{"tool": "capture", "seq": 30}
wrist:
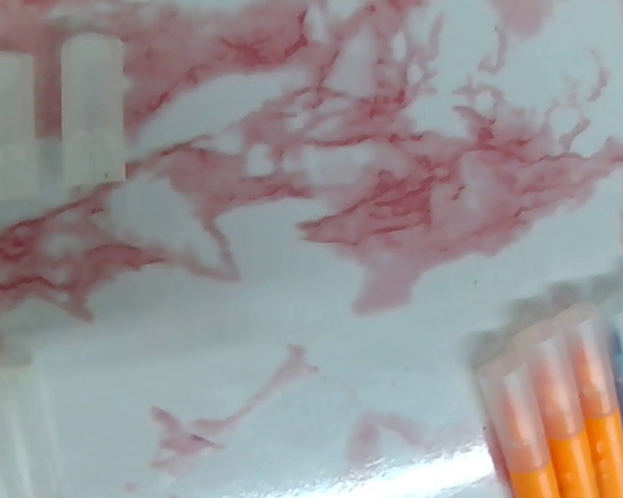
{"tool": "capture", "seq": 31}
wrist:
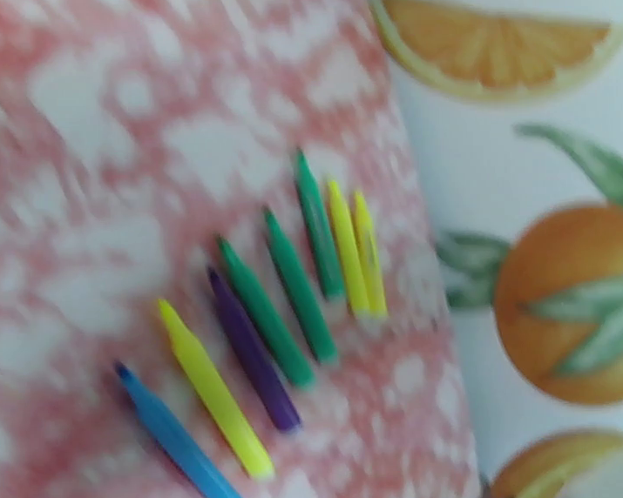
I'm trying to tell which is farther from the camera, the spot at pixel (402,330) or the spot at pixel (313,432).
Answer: The spot at pixel (402,330), by depth.
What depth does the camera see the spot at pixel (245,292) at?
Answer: 0.353 m from the camera.
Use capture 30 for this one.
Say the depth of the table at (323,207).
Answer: Approximately 0.154 m.
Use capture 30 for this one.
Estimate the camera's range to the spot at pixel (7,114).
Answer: The camera is 0.131 m from the spot at pixel (7,114).
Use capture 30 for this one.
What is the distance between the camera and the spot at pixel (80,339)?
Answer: The spot at pixel (80,339) sits about 0.141 m away.
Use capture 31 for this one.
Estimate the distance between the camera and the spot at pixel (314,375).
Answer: Maybe 0.419 m.
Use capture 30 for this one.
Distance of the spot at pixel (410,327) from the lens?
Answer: Estimated at 0.163 m.
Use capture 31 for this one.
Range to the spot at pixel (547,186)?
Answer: 0.701 m or so.
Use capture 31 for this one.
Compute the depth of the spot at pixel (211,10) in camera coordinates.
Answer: 0.405 m from the camera.
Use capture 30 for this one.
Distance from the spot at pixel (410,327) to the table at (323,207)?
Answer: Just about 0.042 m.
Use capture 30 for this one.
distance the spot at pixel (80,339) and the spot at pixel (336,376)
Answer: Best guess: 0.069 m.
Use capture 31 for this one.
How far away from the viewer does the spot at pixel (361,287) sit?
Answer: 0.483 m from the camera.
